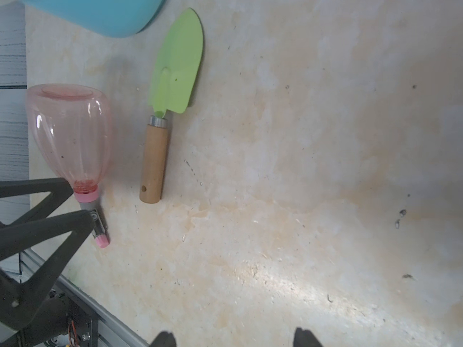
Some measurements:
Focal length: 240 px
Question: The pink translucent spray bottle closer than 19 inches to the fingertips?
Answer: Yes

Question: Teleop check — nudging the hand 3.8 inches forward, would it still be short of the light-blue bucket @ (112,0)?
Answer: Yes

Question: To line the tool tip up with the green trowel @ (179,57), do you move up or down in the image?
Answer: Up from the camera's view.

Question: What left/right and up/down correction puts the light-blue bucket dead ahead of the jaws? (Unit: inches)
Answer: 4.5 inches to the left and 5.5 inches up to line up with the light-blue bucket.

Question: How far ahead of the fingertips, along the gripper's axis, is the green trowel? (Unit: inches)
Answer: 8.2 inches along the approach axis.

